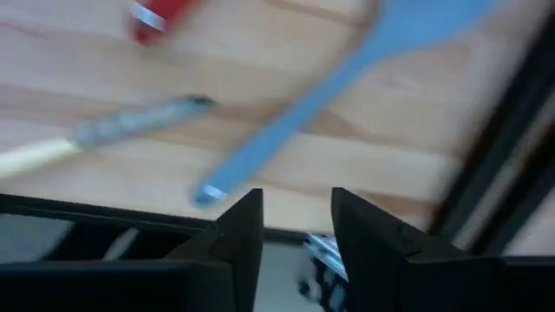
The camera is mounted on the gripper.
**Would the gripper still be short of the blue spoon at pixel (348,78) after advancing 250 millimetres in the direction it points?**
No

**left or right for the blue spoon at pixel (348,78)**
Right, as far as I can tell.

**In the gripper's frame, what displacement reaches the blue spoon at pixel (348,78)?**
Shift 39 millimetres right, 36 millimetres up and 103 millimetres forward.

